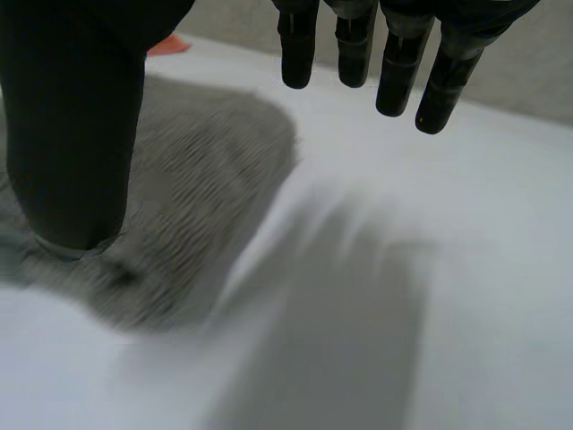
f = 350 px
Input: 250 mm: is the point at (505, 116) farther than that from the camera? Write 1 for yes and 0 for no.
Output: 1
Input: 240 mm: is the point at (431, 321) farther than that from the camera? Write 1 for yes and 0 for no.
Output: 0
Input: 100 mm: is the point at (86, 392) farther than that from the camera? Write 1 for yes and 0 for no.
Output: 1
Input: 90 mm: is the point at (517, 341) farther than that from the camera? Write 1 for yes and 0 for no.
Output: 1
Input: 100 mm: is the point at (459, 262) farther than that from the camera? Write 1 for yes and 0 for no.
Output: 1
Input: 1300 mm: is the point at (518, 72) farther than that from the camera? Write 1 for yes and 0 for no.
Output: 0
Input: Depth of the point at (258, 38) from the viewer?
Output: 758 mm.
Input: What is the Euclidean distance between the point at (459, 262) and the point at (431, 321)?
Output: 59 mm.
